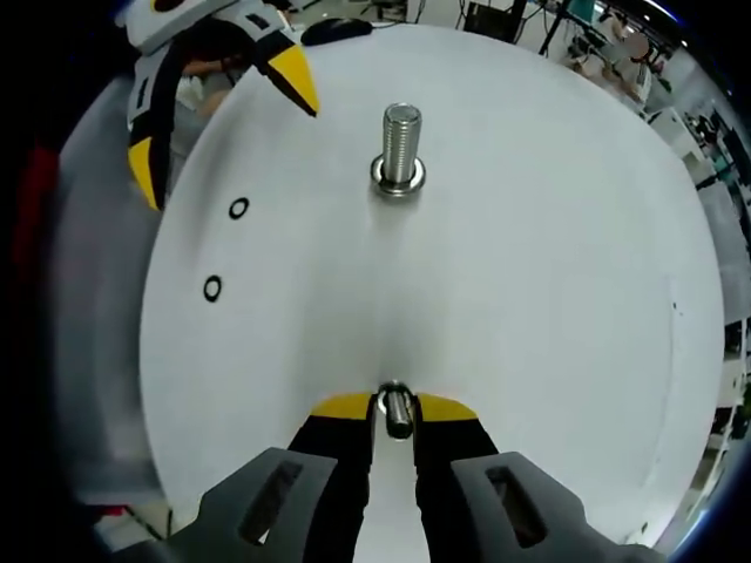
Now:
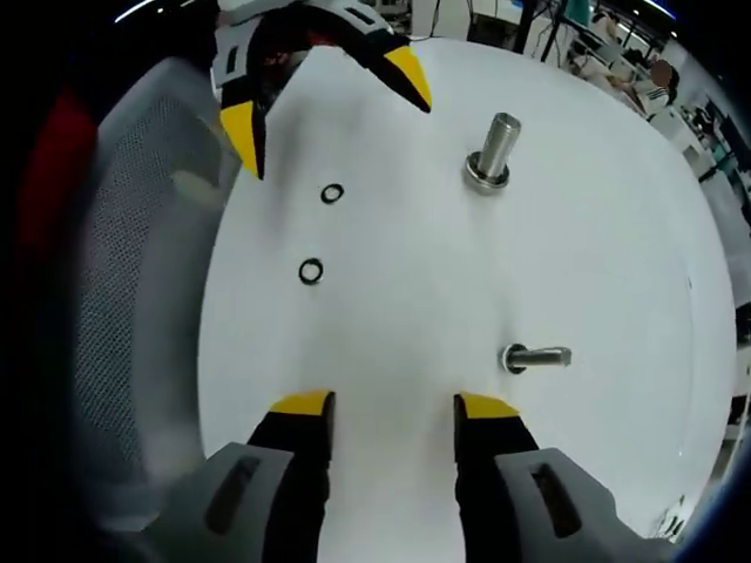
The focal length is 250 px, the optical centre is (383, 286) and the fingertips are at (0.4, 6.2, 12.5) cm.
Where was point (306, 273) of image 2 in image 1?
[209, 291]
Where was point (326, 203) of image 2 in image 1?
[233, 218]
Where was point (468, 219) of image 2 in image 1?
[374, 230]
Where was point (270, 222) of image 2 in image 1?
[190, 239]
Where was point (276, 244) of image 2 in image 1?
[191, 262]
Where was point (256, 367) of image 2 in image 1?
[176, 376]
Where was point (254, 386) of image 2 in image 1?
[176, 392]
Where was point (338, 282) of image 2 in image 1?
[238, 298]
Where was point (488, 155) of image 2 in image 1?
[392, 158]
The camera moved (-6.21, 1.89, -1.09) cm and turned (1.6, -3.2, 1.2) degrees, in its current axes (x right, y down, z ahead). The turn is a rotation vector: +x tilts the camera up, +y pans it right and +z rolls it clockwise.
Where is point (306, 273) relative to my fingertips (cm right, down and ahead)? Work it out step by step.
Same point in image 1: (209, 291)
Lens distortion: too large to triangulate
Estimated depth: about 16.3 cm
Right of the camera: about -5.2 cm
Down from the camera: about -0.9 cm
From the fingertips = (right, down, depth) - fingertips = (-5.2, -0.9, 16.3) - (0.4, 6.2, 12.5) = (-5.6, -7.1, 3.8) cm
Between the fingers? no
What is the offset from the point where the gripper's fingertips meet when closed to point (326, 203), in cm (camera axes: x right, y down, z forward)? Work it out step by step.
Same point in image 1: (233, 218)
Lens distortion: too large to triangulate
Estimated depth: about 17.8 cm
Right of the camera: about -4.3 cm
Down from the camera: about -6.3 cm
From the fingertips = (right, down, depth) - fingertips = (-4.3, -6.3, 17.8) - (0.4, 6.2, 12.5) = (-4.7, -12.5, 5.3) cm
Between the fingers? no
